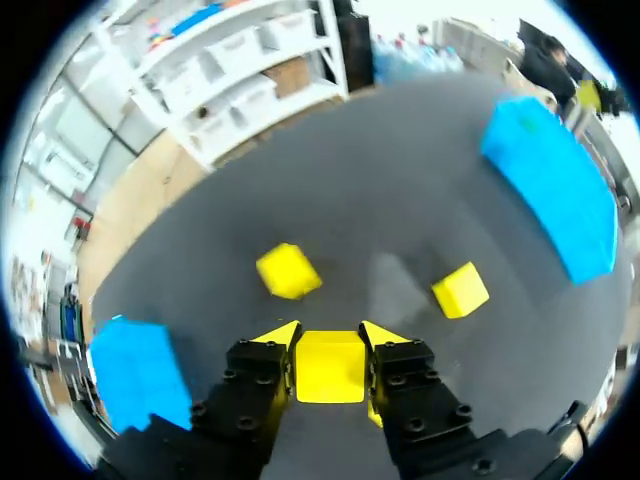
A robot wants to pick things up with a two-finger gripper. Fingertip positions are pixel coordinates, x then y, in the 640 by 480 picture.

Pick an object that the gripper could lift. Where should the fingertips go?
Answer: [[440, 263], [469, 321]]

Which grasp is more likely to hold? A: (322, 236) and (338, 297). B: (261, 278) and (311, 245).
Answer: B

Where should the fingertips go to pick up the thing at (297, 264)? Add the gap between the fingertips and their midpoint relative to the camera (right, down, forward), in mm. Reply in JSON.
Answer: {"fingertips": [[267, 291], [321, 258]], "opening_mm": 56, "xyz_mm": [-31, 27, 178]}

